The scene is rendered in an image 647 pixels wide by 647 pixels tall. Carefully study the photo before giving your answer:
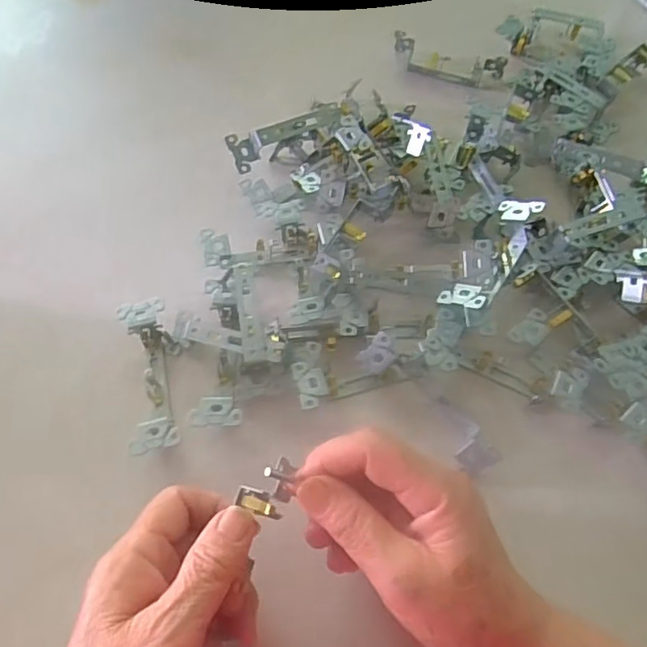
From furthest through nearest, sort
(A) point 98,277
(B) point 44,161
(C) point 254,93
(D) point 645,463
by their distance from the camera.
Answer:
(C) point 254,93 → (B) point 44,161 → (A) point 98,277 → (D) point 645,463

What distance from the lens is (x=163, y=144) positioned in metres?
0.505

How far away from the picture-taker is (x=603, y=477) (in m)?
0.371

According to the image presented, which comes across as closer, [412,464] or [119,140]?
[412,464]

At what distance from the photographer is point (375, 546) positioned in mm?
269

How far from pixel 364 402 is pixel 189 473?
0.124 m

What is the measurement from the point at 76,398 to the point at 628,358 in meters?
0.375

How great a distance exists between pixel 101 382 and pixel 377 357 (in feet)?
0.632

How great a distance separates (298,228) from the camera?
434 mm

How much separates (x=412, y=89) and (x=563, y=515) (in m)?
0.393

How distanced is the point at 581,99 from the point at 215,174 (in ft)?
1.051

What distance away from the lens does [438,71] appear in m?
0.544

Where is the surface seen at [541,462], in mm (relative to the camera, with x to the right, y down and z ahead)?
(142, 91, 377)

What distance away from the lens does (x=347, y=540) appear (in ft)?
0.905

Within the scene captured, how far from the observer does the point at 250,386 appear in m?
0.382

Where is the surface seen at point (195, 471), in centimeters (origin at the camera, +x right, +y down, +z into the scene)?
(-8.2, 9.6, 37.4)

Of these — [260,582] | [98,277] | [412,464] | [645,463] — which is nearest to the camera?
[412,464]

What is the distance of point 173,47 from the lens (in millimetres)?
570

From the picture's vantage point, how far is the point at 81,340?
1.363 feet

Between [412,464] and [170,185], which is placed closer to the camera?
[412,464]

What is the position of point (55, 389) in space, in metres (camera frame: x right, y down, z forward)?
(-0.186, 0.046, 0.402)

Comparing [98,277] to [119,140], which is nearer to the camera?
[98,277]

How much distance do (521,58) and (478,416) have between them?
14.28 inches
